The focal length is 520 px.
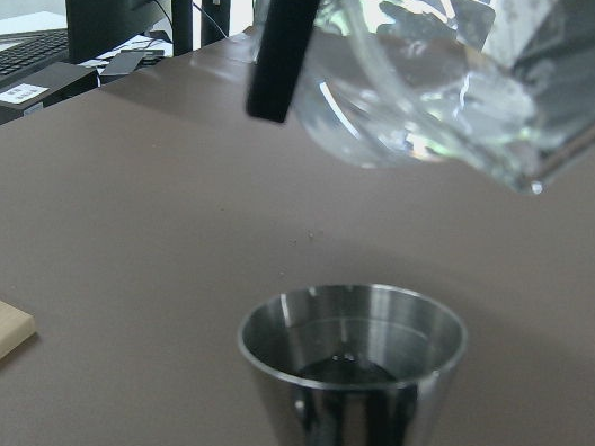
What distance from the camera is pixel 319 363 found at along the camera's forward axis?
13.1 cm

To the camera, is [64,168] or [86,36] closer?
[64,168]

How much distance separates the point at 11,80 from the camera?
1.006 metres

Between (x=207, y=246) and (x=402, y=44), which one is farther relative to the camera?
(x=207, y=246)

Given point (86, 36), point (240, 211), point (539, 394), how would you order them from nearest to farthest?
point (539, 394), point (240, 211), point (86, 36)

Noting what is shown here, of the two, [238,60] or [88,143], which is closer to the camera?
[88,143]

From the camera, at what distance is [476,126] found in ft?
0.289

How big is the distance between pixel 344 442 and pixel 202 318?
0.362 meters

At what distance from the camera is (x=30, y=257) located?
487 millimetres

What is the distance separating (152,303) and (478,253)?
0.352m

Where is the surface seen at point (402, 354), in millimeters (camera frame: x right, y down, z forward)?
(25, 31, 122)

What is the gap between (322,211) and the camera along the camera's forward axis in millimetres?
615

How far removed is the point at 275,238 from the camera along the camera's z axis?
55.9 centimetres

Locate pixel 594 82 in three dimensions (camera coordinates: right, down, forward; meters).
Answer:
(0.048, -0.023, 0.083)

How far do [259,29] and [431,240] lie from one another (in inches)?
20.71

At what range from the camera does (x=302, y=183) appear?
2.186 feet

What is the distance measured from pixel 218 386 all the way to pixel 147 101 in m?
0.556

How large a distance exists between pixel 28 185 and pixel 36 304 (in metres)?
0.199

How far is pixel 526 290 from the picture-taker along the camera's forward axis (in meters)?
0.536

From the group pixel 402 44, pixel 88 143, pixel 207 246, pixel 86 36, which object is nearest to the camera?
pixel 402 44

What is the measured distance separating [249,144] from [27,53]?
2.280ft

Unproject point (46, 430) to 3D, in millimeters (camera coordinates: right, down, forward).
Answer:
(-165, 137, 347)

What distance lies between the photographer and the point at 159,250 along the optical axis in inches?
20.40
